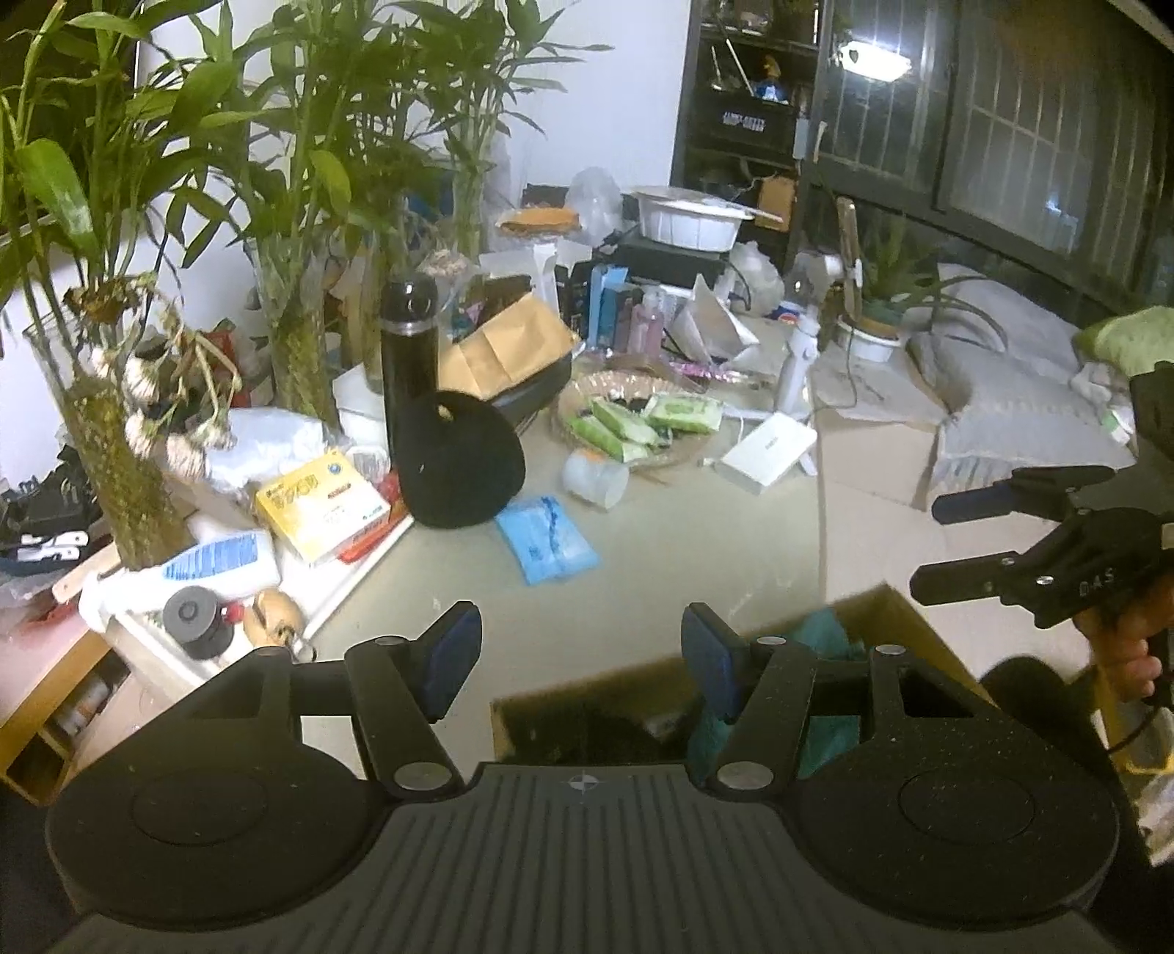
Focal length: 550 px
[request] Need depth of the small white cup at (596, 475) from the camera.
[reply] ~609 millimeters
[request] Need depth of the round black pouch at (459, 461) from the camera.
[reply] ~523 millimeters
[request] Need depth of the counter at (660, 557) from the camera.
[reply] ~577 millimeters
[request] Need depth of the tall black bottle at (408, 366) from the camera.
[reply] ~549 millimeters
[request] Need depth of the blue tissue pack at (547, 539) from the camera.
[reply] ~559 millimeters
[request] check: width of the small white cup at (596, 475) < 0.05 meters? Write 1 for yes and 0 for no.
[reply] 0
